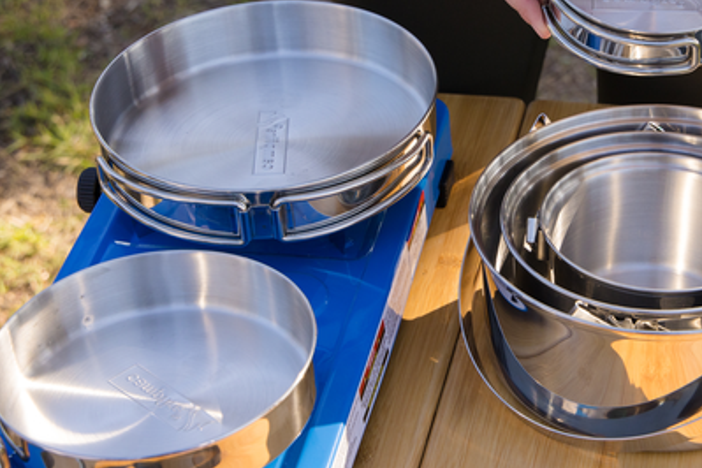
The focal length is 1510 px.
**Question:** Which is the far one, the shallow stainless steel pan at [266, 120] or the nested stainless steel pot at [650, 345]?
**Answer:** The shallow stainless steel pan

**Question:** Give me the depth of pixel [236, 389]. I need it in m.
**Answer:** 0.831 m

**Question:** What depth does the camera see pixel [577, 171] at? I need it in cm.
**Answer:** 91.0 cm

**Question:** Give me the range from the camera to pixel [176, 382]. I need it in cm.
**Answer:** 83.5 cm

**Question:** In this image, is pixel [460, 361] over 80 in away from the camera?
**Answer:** No

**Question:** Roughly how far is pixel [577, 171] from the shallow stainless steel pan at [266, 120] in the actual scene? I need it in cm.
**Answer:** 21.1 cm

